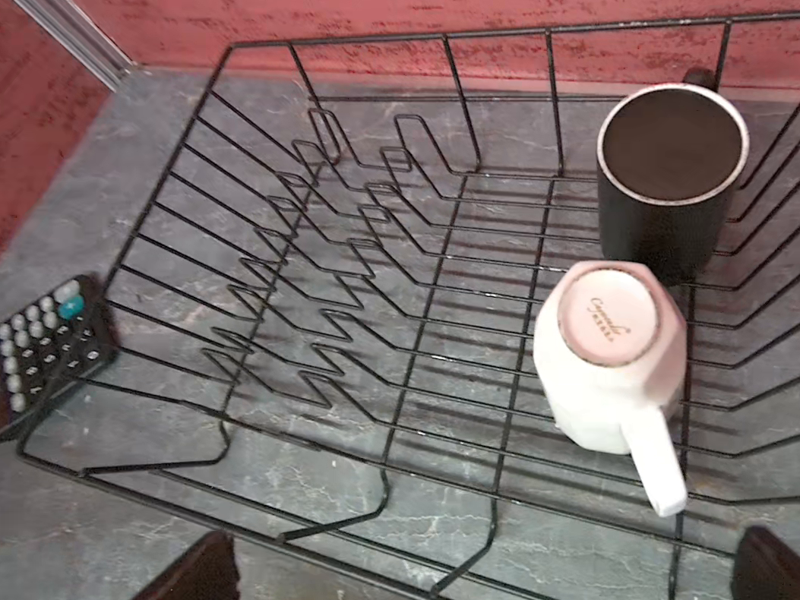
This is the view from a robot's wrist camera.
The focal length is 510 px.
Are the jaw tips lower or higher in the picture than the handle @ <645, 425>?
Lower.
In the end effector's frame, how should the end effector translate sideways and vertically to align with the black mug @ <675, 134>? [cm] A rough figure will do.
right 12, then up 2
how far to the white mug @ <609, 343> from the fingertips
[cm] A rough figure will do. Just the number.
15
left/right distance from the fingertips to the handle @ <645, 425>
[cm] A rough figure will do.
right 8
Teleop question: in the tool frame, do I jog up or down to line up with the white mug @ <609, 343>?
down
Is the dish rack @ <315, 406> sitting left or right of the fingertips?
left
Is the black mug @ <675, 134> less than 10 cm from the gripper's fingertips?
No.
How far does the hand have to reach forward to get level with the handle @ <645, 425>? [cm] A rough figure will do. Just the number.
12
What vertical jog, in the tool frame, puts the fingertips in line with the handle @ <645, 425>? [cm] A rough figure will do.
down 8
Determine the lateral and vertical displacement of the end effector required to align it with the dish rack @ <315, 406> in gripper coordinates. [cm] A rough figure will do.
left 12, then down 19
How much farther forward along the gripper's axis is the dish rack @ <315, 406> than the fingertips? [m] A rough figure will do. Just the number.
0.26
